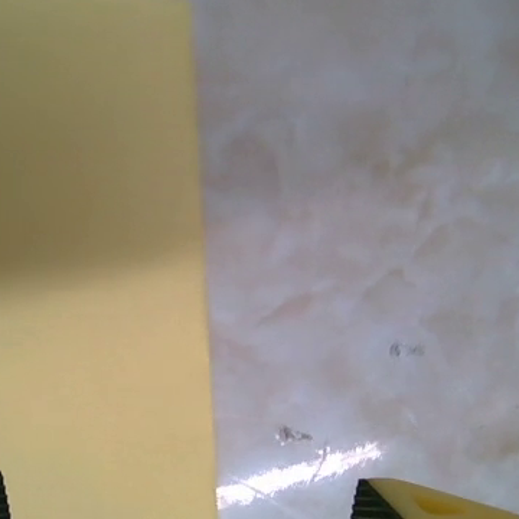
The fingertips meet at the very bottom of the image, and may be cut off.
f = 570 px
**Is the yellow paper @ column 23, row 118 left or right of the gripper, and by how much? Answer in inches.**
To be in line with the yellow paper @ column 23, row 118, the fingertips should slide 1.9 inches to the left.

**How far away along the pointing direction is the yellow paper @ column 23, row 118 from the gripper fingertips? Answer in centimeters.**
Only counting the approach direction, the yellow paper @ column 23, row 118 is forward of the fingertip plane by 10.7 centimeters.

